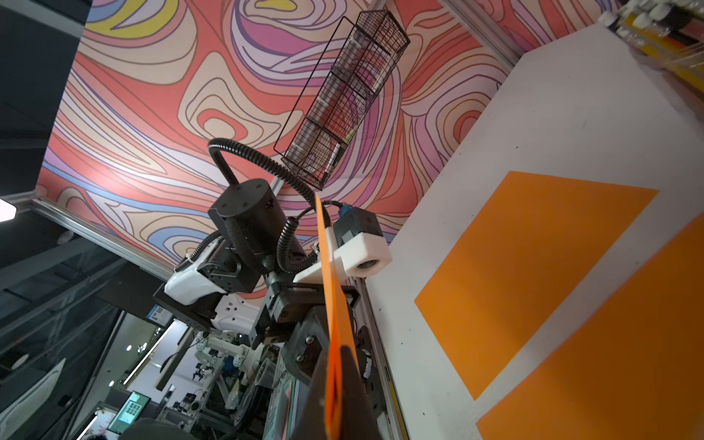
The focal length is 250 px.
[request] How far into the scene is point 563,100, counting from the camera, in inches? Leave out the unit.
[reply] 17.2
[request] Which has the lower depth value, point 574,263 or point 490,40?
[reply] point 574,263
[request] Does point 305,55 lie farther from the camera than point 624,425? (Y/N)
[reply] Y
[request] Give me the depth of point 233,27. Report lengths in inches. Leave out the unit.
[reply] 24.2
[request] Compute the norm of the vector from point 624,425 to point 305,55. Report lengths in inches. Leave out the unit.
[reply] 30.7
